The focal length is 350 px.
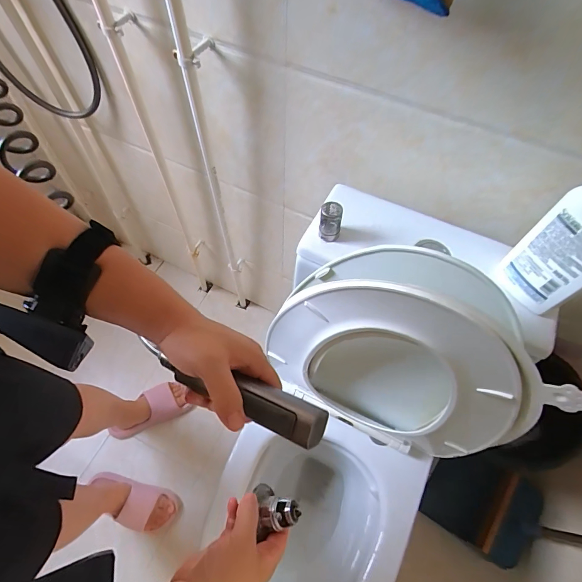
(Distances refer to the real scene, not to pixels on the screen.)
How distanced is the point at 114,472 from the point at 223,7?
45.09 inches

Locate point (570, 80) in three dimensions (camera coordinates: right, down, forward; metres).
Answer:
(0.289, -0.218, 0.364)

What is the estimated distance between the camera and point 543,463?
67.6 centimetres

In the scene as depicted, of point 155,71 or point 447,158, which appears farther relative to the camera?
point 155,71

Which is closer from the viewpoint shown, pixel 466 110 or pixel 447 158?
pixel 466 110

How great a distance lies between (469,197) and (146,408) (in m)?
0.990

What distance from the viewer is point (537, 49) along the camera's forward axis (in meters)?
0.361

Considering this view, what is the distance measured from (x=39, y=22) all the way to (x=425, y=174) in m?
0.797

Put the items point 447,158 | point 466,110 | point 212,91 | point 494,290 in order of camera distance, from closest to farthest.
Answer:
point 494,290 < point 466,110 < point 447,158 < point 212,91

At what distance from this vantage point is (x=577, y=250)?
382 millimetres

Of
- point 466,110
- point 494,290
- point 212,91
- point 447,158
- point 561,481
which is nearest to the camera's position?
point 494,290

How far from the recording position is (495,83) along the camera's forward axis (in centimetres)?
40.1

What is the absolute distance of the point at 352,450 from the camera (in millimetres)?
714

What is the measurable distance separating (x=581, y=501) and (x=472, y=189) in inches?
29.10

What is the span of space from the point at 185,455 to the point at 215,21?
3.533 ft

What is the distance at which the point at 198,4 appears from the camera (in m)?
0.502

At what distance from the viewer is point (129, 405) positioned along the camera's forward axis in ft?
3.247

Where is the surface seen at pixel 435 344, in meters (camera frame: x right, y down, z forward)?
(0.153, 0.056, 0.374)

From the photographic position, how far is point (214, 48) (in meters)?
0.544

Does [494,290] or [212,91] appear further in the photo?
[212,91]

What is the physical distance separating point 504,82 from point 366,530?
774 millimetres

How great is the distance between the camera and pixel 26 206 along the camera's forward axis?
9.87 inches

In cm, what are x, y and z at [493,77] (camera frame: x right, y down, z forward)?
(22.8, -24.0, 39.6)
